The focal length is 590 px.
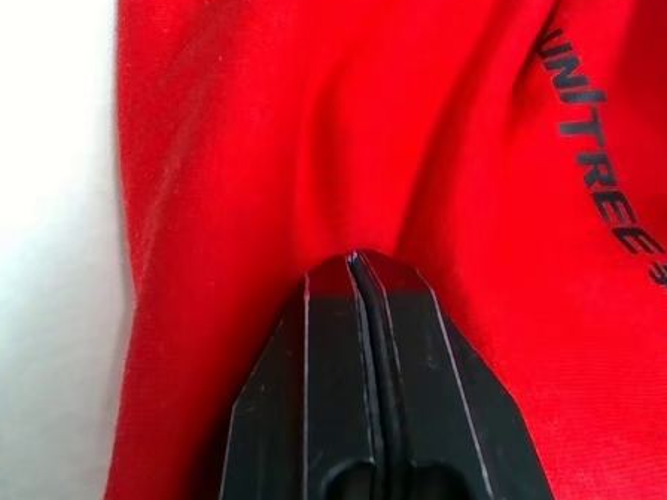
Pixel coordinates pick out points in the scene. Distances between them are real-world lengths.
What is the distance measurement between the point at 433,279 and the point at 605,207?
37mm

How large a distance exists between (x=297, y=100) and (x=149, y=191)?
0.092 feet

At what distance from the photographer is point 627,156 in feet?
0.354

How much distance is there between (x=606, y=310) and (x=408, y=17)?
0.212 ft

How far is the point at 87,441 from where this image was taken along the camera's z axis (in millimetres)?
80

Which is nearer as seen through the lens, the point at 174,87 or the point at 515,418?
the point at 515,418

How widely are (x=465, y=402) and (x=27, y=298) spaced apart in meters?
0.069

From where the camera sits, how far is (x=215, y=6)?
104 millimetres

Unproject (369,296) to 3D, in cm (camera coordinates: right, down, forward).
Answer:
(0.5, 0.6, 7.6)

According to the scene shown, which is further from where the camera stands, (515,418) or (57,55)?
(57,55)

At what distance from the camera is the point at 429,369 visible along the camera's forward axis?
0.212ft

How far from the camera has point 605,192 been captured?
0.106 metres

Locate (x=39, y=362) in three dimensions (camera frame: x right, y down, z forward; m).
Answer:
(-0.044, 0.017, 0.086)

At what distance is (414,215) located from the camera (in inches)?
3.91

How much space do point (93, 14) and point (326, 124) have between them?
0.185 ft

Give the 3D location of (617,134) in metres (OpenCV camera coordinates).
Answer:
(0.053, -0.022, 0.109)

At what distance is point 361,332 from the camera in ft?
0.227

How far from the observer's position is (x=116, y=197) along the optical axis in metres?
0.098

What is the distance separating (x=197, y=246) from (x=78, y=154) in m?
0.038

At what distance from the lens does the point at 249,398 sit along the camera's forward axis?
0.063 m
